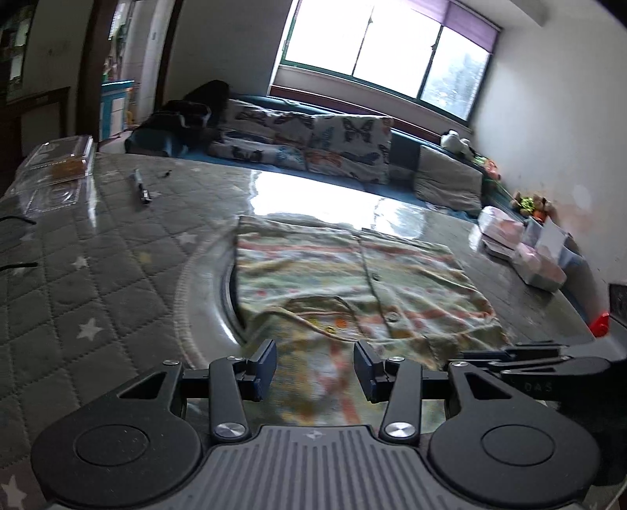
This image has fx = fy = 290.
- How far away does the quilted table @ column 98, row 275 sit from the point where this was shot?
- 23.3 centimetres
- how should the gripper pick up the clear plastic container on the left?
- gently, thin plastic may crush
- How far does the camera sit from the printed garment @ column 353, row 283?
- 33.5 centimetres
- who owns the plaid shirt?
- can't tell from the photo
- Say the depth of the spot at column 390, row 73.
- 226.8 centimetres
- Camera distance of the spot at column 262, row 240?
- 35.6 centimetres
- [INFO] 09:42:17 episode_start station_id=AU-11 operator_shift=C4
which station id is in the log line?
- The station id is AU-11.
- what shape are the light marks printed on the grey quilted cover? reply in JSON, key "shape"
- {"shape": "star"}
